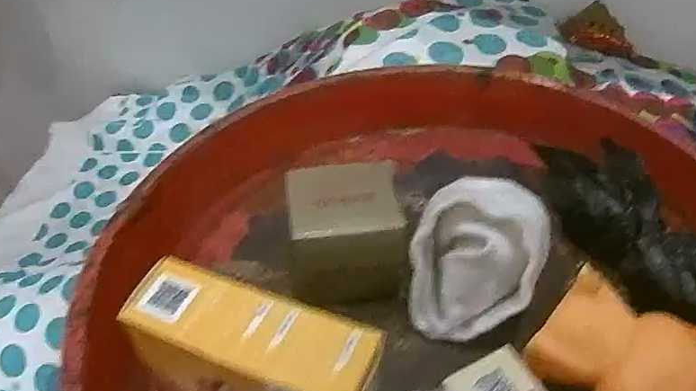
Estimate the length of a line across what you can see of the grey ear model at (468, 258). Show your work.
Physical size ≈ 5.3 cm
Endpoints: (407, 252), (544, 267)
Size in pixels = √((544 - 407)² + (267 - 252)²) = 138 px
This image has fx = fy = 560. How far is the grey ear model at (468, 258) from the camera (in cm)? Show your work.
Distance from the camera = focal length · physical size / size in pixels = 560 · 5.3 / 138 = 21.5 cm
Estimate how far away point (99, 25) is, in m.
0.603
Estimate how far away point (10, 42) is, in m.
0.669
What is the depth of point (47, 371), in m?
0.341
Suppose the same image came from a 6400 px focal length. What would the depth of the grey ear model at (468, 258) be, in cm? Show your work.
Distance from the camera = focal length · physical size / size in pixels = 6400 · 5.3 / 138 = 245.8 cm
